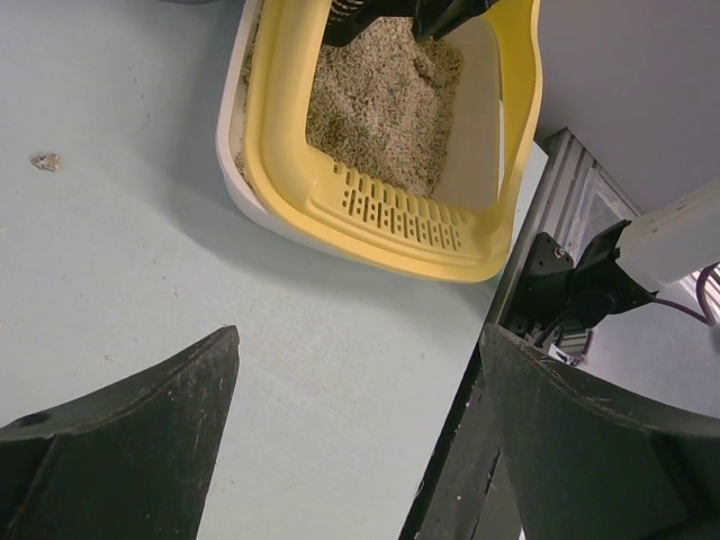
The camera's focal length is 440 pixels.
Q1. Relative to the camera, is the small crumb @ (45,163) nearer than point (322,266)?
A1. Yes

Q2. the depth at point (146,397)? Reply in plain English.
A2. Maybe 8.5cm.

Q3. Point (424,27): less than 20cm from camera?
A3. No

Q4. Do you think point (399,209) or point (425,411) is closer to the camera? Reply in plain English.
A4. Point (399,209).

